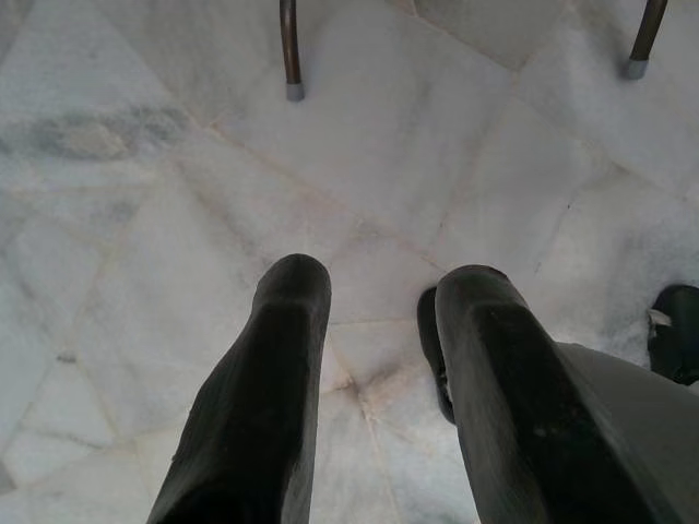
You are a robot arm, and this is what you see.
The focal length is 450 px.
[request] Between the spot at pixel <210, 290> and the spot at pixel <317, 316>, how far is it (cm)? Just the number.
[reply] 59.6
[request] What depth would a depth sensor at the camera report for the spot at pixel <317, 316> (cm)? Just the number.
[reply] 8.2
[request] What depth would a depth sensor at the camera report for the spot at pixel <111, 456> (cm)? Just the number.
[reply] 67.1
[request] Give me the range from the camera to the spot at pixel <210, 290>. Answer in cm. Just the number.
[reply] 64.4
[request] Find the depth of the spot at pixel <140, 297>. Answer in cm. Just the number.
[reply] 65.5
